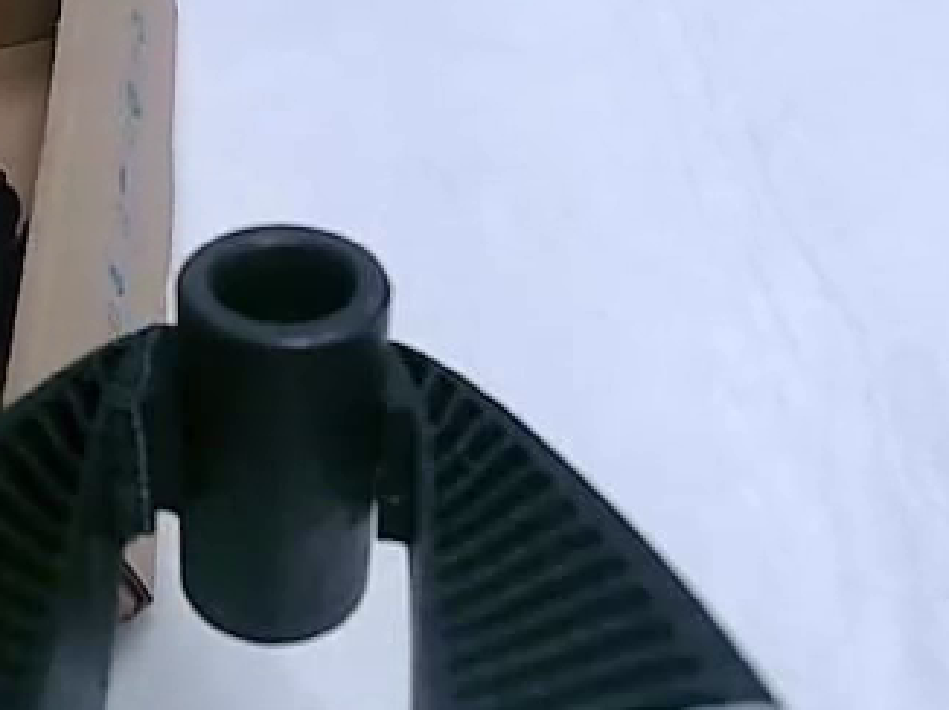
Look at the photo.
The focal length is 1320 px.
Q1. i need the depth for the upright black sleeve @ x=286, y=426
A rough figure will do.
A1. 12 centimeters

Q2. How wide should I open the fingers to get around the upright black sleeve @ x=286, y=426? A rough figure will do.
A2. 2 centimeters

